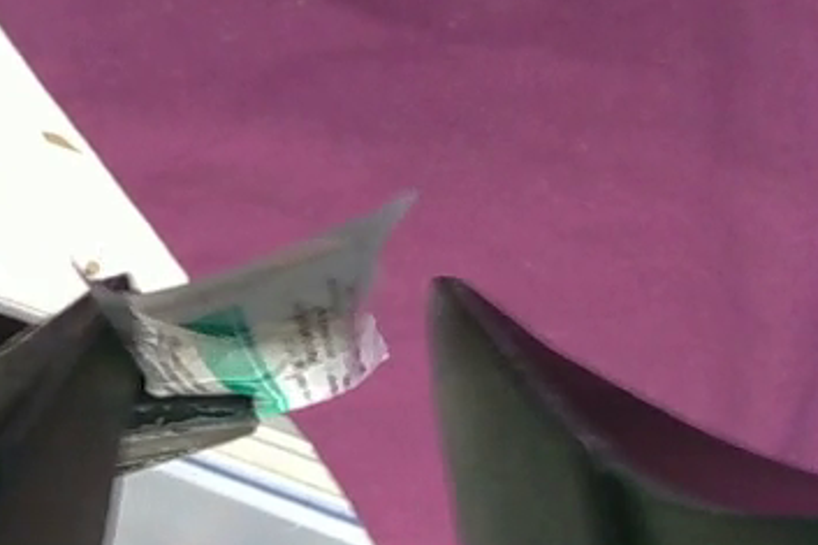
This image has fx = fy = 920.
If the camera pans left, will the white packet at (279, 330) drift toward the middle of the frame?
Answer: yes
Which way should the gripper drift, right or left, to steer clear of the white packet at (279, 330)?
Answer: right
